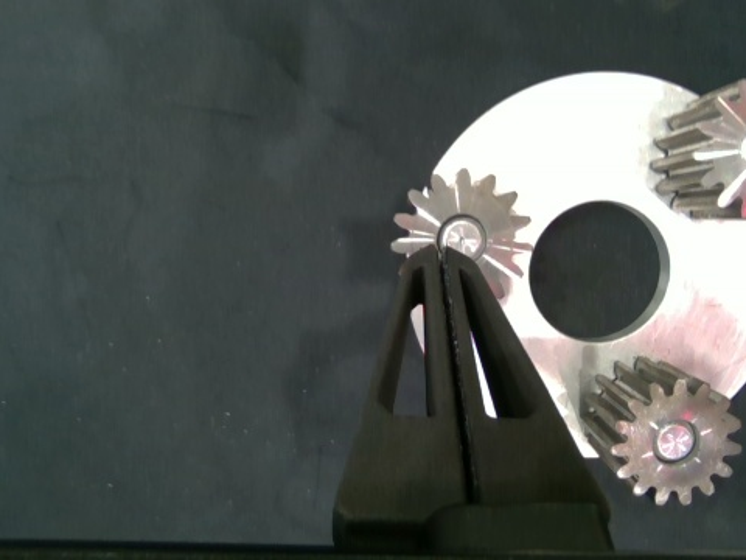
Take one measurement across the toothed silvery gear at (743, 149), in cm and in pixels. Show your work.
Physical size ≈ 3.9 cm
Opposite edges: (743, 80), (743, 217)
Apparent size = 217 − 80 = 137 px
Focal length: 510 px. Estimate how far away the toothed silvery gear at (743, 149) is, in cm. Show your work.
Distance = focal length × physical size / apparent size = 510 × 3.9 / 137 = 14.5 cm
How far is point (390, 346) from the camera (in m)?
0.092
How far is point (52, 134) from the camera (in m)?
0.178
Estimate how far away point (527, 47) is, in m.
0.176
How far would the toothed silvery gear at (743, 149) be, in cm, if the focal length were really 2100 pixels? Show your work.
Distance = focal length × physical size / apparent size = 2100 × 3.9 / 137 = 59.8 cm
